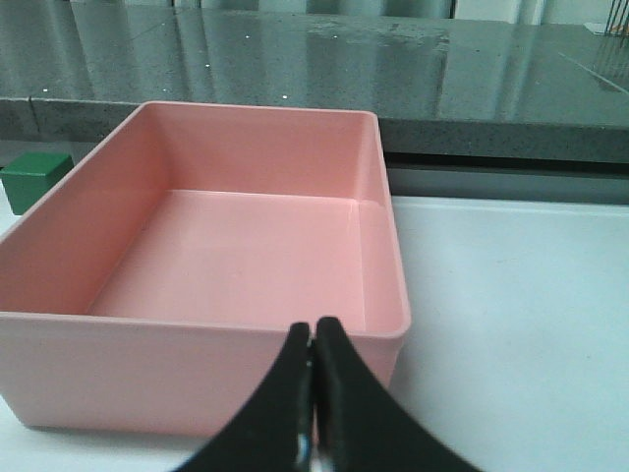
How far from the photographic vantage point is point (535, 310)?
39.4 centimetres

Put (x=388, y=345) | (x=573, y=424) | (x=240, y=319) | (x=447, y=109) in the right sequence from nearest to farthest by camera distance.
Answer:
(x=388, y=345) → (x=573, y=424) → (x=240, y=319) → (x=447, y=109)

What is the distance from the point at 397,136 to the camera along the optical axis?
0.51m

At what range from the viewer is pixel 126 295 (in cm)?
38.9

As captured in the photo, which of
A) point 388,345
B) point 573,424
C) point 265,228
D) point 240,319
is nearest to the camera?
point 388,345

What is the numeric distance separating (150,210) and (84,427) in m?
0.24

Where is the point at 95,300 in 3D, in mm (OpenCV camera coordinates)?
(-176, 59, 383)

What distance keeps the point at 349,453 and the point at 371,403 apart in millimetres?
14

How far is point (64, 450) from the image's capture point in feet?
0.91

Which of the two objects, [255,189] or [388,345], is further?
[255,189]

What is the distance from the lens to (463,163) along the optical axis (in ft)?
1.74

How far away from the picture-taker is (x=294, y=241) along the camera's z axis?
46.1 cm

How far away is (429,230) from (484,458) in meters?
0.25

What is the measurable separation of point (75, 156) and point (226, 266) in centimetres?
25.8

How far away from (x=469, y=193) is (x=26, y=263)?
433mm

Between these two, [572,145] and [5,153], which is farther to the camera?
[5,153]

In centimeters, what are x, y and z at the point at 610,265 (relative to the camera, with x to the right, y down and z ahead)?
(27.0, 3.6, 44.8)

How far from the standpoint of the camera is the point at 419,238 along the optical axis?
1.567 feet

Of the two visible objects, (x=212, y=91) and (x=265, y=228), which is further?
(x=212, y=91)

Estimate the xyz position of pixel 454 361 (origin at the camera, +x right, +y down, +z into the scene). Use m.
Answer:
(0.097, 0.097, 0.346)

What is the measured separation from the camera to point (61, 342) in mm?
247

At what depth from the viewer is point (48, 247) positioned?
326 millimetres

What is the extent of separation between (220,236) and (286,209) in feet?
0.27
